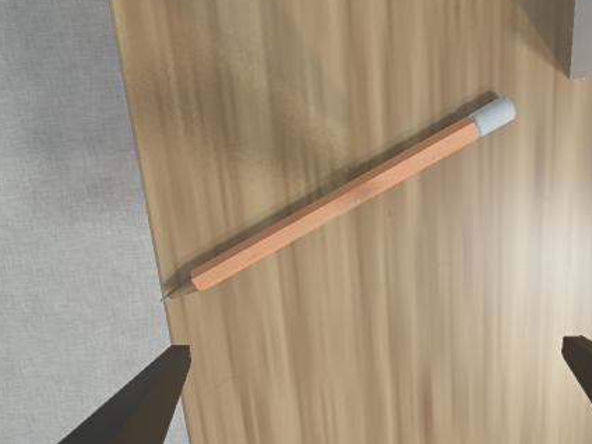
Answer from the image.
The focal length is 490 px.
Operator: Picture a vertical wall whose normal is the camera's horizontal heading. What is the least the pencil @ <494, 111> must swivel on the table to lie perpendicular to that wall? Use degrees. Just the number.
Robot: 56
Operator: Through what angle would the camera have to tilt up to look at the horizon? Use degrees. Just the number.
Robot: 76
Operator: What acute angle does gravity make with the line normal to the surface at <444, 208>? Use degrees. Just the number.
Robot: 0
